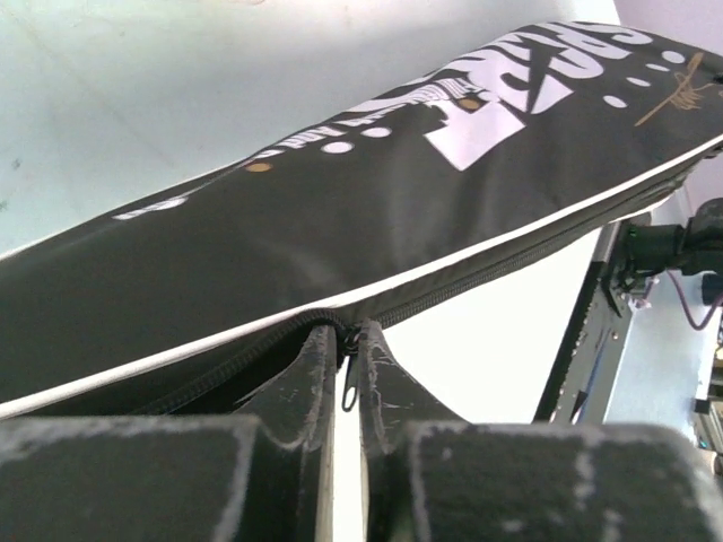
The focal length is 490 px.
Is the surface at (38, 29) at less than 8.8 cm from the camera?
no
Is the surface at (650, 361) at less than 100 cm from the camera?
yes
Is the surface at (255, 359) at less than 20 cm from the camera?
yes
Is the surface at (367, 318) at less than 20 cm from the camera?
yes
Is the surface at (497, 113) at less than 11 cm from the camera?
no
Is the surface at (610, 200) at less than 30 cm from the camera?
yes
